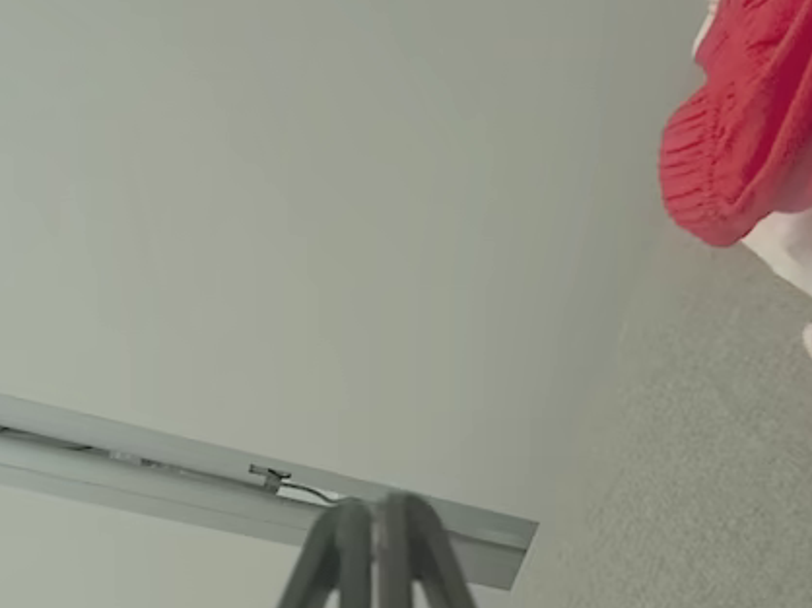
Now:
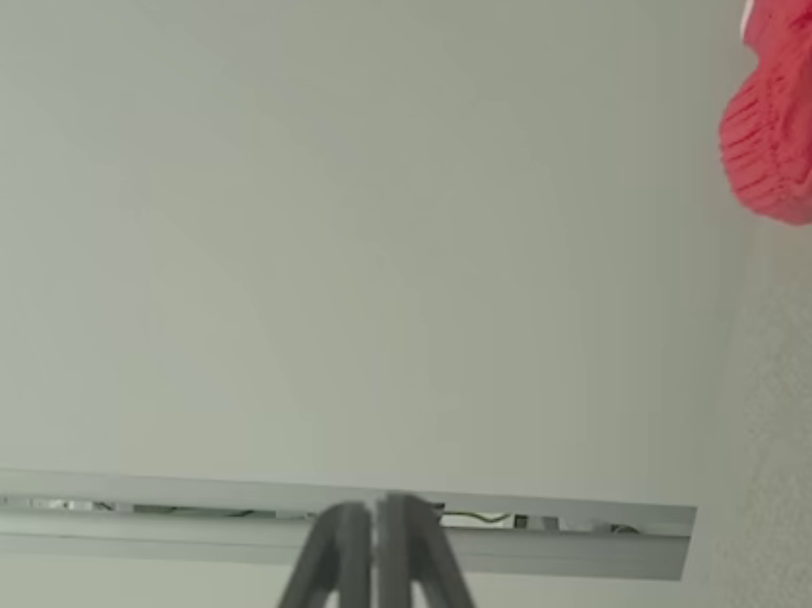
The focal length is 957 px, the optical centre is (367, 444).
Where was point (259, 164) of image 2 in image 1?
[169, 84]
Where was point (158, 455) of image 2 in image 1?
[0, 365]
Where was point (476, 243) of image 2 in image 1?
[375, 218]
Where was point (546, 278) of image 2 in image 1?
[436, 268]
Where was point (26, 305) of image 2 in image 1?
out of view
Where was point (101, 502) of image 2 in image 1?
out of view
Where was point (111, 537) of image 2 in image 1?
out of view
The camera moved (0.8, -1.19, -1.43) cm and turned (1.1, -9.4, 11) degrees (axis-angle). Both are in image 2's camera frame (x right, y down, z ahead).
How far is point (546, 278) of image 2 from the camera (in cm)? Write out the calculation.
Match in image 1: (436, 268)
Lens distortion: small
With the camera's turn undone = (436, 268) rotated by (-1.1, 9.4, -11) degrees = (561, 258)
Shift in y = 258 − 278 = -20 px
Pixels from centre = 258 − 444 = -186 px
Depth = (focal length × move down − pixels from centre × move ahead) / shift = (957 × (-1.19) − (-186) × (-1.43)) / (-20) = (-1138.83 − 265.98) / (-20) = -1404.81 / (-20) = 70.2 cm
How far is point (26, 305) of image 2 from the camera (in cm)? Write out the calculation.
Match in image 1: out of view, so can't triangulate
Depth by eye ≈ 74.7 cm
